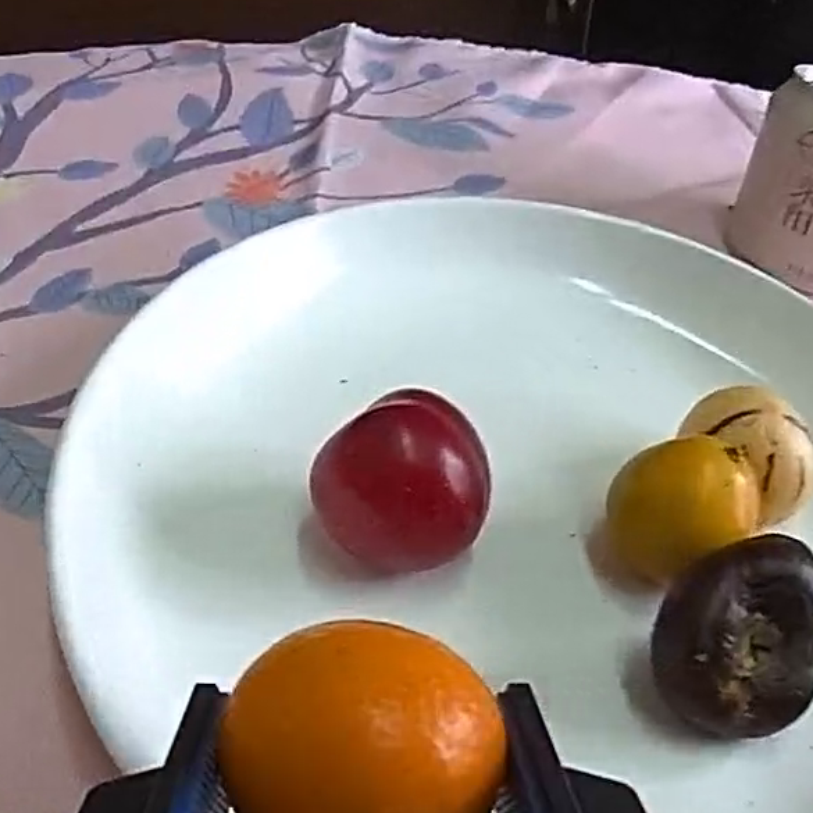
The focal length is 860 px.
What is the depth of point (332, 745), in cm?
9.5
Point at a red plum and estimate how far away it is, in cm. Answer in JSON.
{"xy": [400, 482], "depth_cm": 18.0}
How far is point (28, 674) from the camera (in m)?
0.179
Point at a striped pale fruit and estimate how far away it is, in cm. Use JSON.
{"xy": [776, 434], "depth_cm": 20.4}
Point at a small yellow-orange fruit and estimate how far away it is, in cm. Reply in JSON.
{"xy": [681, 510], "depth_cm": 18.5}
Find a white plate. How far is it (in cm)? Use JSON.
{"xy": [206, 364], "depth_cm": 22.5}
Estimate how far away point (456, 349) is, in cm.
26.2
